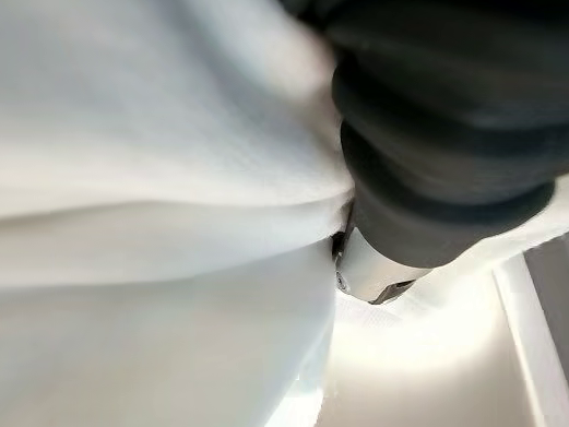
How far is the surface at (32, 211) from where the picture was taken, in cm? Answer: 7.1 centimetres.
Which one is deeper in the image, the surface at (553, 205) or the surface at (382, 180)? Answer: The surface at (553, 205).
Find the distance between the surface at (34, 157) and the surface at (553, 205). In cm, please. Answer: 11.1 centimetres.
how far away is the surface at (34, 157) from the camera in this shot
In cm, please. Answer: 6.0 centimetres.
